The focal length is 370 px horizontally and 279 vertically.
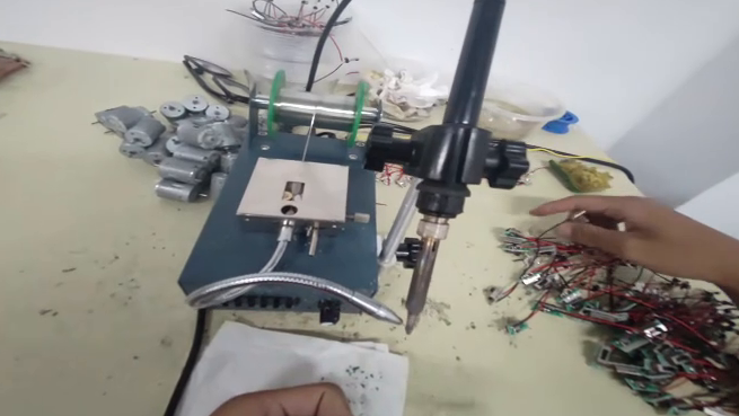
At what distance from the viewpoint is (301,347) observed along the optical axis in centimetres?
25.2

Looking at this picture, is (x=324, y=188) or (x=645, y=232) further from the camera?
(x=645, y=232)

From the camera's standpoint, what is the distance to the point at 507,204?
0.402m

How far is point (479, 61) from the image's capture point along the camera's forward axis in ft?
0.465

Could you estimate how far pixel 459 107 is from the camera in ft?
0.476

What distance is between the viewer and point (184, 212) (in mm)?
321

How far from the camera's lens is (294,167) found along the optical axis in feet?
0.830

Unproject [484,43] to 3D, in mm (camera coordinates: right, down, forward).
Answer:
(47, -89, 140)

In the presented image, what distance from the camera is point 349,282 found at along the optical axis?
23.3cm

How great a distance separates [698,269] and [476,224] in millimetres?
170

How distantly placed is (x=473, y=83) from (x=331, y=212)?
0.132 meters

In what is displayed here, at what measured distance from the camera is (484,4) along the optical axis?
0.136 meters

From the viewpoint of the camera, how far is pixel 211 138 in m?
0.321

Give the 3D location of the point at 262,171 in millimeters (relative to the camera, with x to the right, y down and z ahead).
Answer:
(-72, -33, 248)

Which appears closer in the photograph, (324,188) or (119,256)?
(324,188)

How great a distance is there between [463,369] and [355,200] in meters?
0.172

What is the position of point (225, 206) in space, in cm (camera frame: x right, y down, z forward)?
(-9.6, -0.2, 25.1)

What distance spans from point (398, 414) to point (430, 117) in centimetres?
41.6

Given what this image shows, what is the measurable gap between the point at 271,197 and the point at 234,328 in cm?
12.1

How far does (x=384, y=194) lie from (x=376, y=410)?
0.225m
